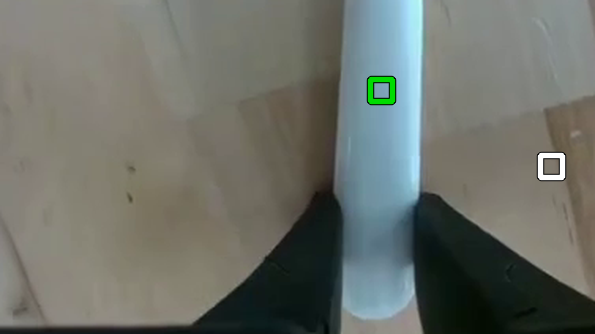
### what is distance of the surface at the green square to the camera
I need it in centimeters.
9.2 cm

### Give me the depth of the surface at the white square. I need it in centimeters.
10.3 cm

